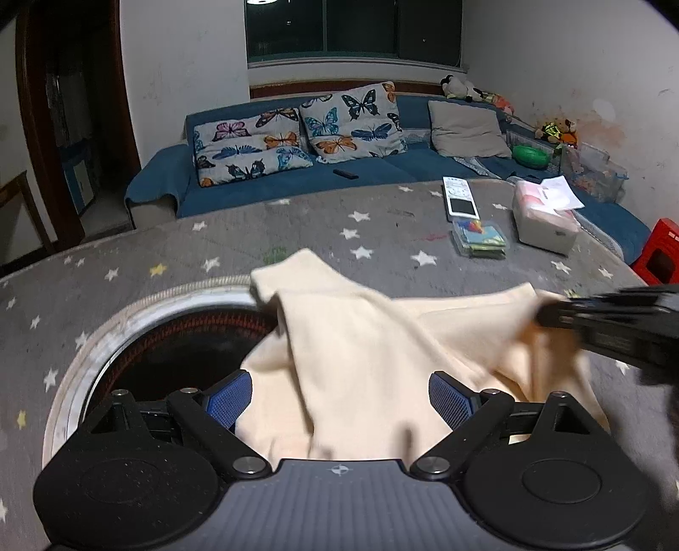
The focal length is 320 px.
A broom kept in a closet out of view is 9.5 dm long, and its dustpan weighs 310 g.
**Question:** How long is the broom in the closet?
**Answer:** 9.5 dm

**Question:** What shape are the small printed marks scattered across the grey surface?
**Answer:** They are star-shaped.

**Question:** When you look at this picture and think about how far things are from the camera, which would you say is nearer, the grey star-printed table at x=382, y=229 or the dark round inset at x=178, y=339?
**Answer:** The dark round inset

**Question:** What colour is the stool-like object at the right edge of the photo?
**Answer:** It is red.

**Question:** Give the depth of point x=205, y=229 relative to the camera. (in mm)
**Answer:** Roughly 414 mm

**Question:** How far off is point x=557, y=167 from whoever took this picture in mm?
**Answer:** Roughly 1606 mm

**Question:** I need to know if the blue sofa at x=297, y=187 is closer than 3000 mm to the camera.
**Answer:** Yep

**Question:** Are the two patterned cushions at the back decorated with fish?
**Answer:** No, they are decorated with butterflies.

